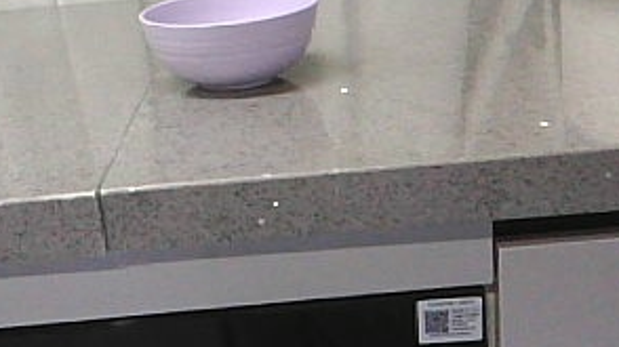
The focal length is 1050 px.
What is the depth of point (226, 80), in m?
0.746
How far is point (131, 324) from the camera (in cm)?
64.4
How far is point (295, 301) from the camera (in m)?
0.638
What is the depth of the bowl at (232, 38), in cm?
75.2
